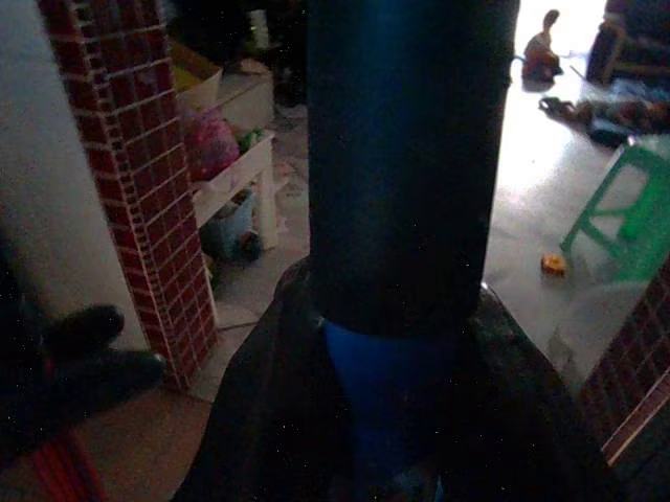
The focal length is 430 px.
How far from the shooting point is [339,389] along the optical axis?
64 mm

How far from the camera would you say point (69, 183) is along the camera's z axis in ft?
2.46

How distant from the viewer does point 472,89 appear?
64mm

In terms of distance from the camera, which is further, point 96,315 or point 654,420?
point 654,420

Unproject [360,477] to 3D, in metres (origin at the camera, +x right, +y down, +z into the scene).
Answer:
(0.004, 0.038, 0.069)

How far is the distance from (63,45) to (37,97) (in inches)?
4.81

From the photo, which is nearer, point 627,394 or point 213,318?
point 627,394

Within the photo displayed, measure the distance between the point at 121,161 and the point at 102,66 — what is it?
14.5cm

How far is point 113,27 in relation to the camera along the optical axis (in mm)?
623

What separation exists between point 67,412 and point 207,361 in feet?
3.08

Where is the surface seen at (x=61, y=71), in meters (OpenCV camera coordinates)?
(-0.405, -0.261, 0.625)

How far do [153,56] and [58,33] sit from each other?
14.7cm

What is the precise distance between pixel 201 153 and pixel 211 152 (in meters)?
0.03

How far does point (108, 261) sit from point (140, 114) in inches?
12.03

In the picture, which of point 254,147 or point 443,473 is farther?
point 254,147

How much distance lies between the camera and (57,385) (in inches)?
6.99

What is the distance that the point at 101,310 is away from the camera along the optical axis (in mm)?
220

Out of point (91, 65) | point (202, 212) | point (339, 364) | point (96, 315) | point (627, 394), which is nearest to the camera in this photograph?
point (339, 364)

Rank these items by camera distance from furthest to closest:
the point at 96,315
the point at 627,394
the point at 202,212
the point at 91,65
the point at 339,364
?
the point at 202,212 → the point at 627,394 → the point at 91,65 → the point at 96,315 → the point at 339,364

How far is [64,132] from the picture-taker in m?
0.69

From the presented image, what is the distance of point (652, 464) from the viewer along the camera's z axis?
73.7cm

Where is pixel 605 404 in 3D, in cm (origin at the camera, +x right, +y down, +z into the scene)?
(51.2, 29.7, 80.0)

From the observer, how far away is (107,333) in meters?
0.22
